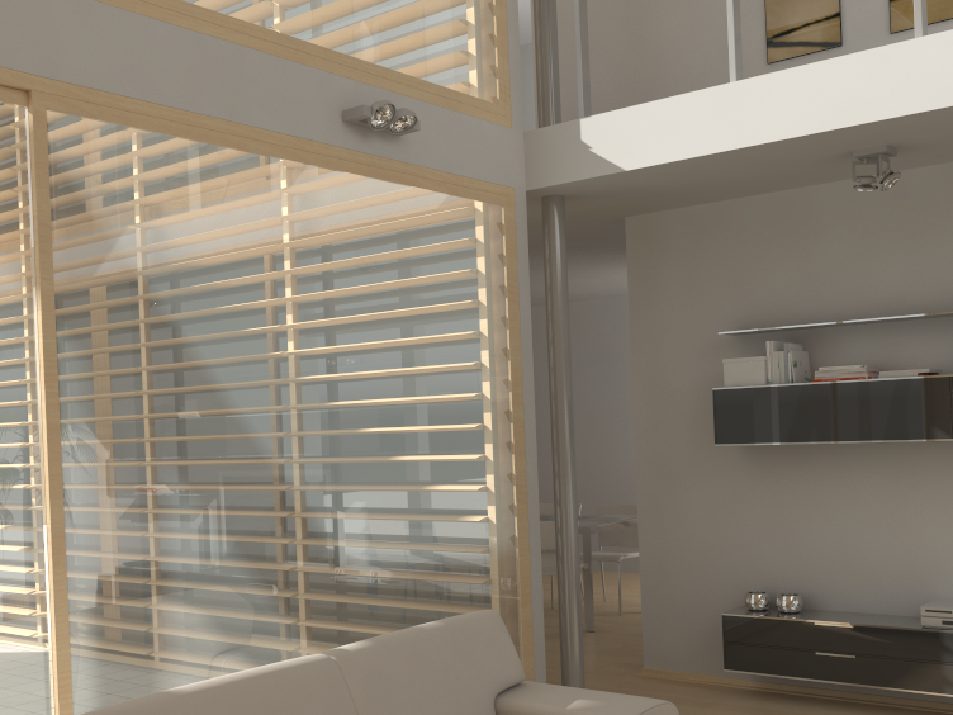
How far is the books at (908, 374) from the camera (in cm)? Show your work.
Edge pixels: (878, 375), (936, 372)
Physical size ≈ 28.1 cm
Apparent size = sqrt((936 - 878)^2 + (375 - 372)^2) = 58 px
Focal length ≈ 1120 px
Distance from the camera = focal length * physical size / apparent size = 1120 * 28.1 / 58 = 542.6 cm
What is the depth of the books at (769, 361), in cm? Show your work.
Edge pixels: (769, 340), (769, 382)
Physical size ≈ 22.6 cm
Apparent size = 382 - 340 = 42 px
Distance from the camera = focal length * physical size / apparent size = 1120 * 22.6 / 42 = 602.7 cm
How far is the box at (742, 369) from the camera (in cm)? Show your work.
Edge pixels: (723, 372), (767, 370)
Physical size ≈ 23.4 cm
Apparent size = sqrt((767 - 723)^2 + (372 - 370)^2) = 44 px
Distance from the camera = focal length * physical size / apparent size = 1120 * 23.4 / 44 = 595.6 cm
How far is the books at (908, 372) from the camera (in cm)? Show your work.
Edge pixels: (878, 374), (937, 371)
Physical size ≈ 28.6 cm
Apparent size = sqrt((937 - 878)^2 + (374 - 371)^2) = 59 px
Distance from the camera = focal length * physical size / apparent size = 1120 * 28.6 / 59 = 542.9 cm
